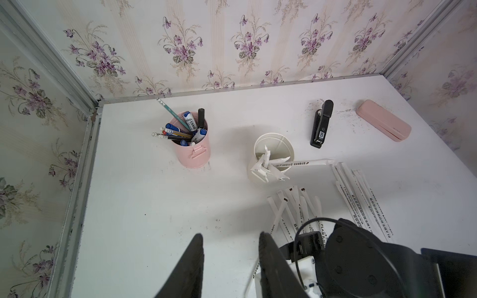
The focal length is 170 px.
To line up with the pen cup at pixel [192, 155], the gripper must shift left.
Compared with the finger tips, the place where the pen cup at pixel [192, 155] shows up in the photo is higher.
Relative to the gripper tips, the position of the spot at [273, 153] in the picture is higher.
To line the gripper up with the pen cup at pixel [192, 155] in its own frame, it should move 9.9 centimeters left and 10.6 centimeters down.
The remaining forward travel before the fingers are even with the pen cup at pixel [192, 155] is 27.7 centimeters.
